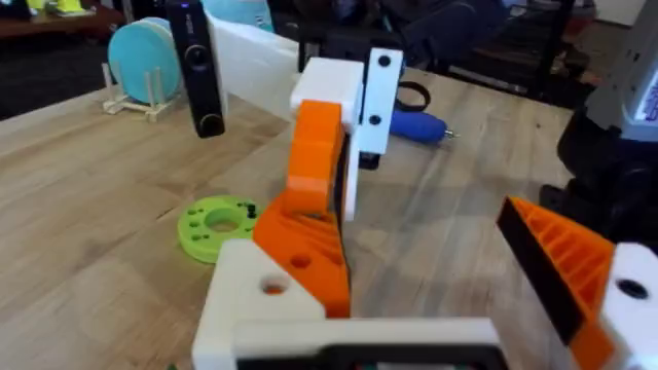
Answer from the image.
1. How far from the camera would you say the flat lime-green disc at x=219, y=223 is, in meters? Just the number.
0.405
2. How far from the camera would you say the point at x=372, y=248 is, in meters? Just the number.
0.409
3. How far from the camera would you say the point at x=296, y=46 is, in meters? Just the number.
0.267
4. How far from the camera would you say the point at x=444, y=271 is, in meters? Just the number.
0.394
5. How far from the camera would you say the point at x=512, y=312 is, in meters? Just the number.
0.361
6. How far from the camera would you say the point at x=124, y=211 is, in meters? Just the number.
0.409
